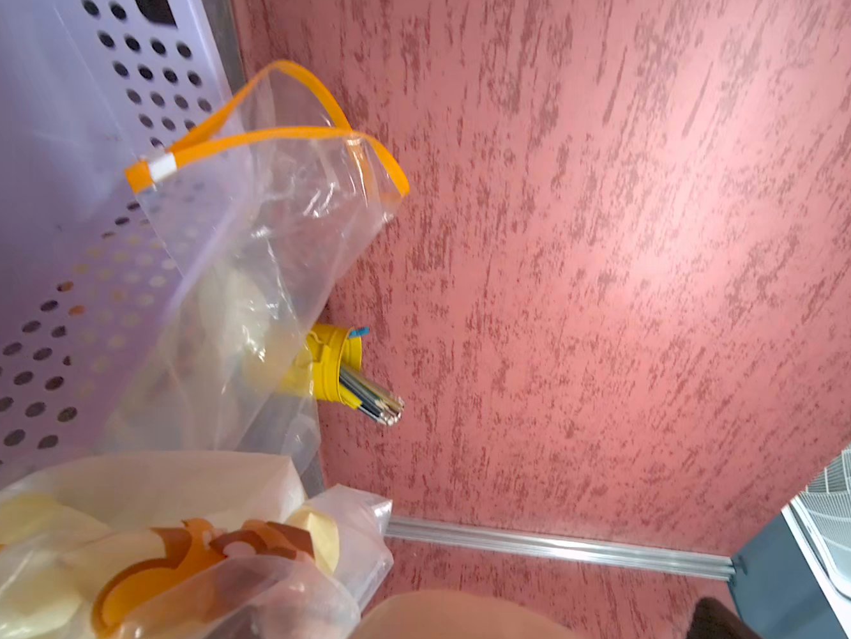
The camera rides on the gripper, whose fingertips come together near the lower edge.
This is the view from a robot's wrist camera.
**Would you need to slide right to line up with the basket at x=2, y=165? (Y/N)**
N

**How far away along the pointing direction is the basket at x=2, y=165 from the gripper fingertips?**
About 19.1 centimeters

**In this camera frame, is the basket at x=2, y=165 above or below where the gripper is pointing, i.e. should it move up or down?**
Up

